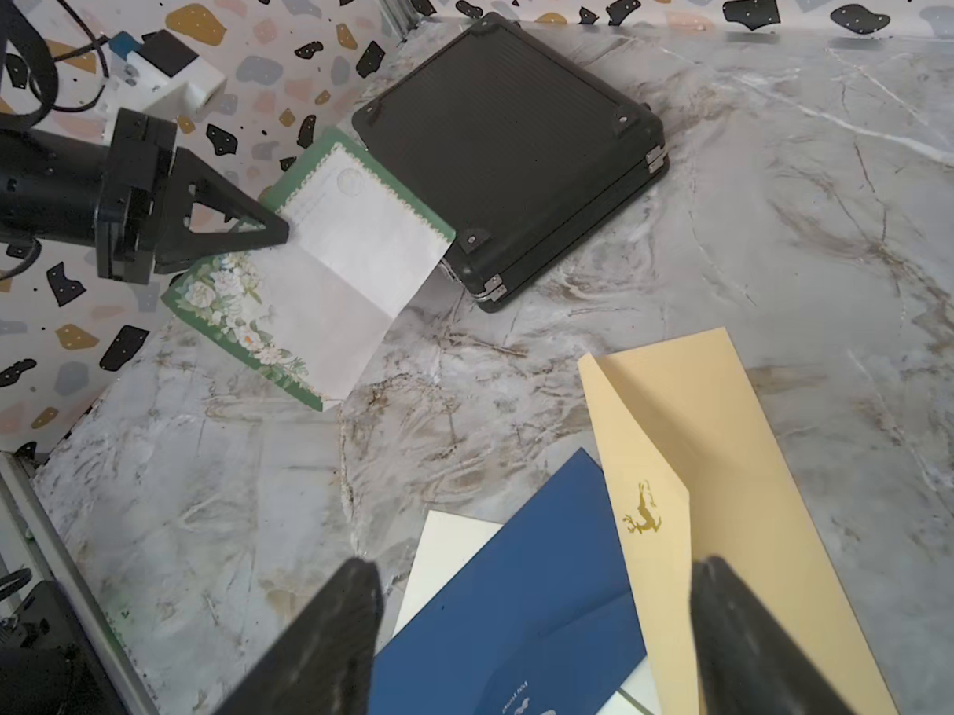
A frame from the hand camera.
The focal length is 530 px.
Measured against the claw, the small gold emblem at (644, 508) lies right.
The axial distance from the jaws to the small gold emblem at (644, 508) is 0.15 meters.
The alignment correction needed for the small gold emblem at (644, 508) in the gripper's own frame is 0.06 meters right and 0.15 meters down.
